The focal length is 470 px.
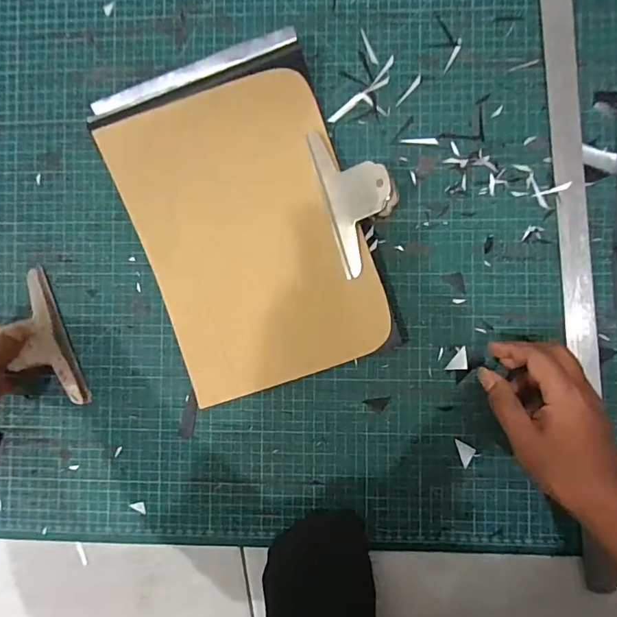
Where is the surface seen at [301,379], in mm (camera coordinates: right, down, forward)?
(-6, 68, 448)

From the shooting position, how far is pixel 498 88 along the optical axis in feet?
1.425

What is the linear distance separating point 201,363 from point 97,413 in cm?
11.9

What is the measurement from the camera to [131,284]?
0.467m

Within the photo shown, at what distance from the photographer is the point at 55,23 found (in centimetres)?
47.2

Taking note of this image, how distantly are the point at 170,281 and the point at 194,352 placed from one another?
7.2 centimetres

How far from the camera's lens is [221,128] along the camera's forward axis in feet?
1.392

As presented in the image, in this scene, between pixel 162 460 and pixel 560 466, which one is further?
pixel 162 460

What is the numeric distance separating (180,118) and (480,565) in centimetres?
51.0

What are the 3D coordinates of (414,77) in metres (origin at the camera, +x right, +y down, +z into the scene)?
(0.102, -0.222, 0.439)

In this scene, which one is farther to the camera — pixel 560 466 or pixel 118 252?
pixel 118 252

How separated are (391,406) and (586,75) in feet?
1.203

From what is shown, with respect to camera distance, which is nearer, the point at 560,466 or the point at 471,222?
the point at 560,466

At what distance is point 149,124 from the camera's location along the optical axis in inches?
16.33

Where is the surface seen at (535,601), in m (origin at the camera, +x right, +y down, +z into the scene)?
(0.212, 0.273, 0.431)

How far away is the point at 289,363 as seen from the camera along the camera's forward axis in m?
0.449

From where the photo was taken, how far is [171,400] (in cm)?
46.2

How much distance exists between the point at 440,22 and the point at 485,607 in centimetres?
56.4

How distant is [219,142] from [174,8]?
6.18 inches

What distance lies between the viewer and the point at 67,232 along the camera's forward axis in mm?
474

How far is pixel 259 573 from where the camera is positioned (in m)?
0.456
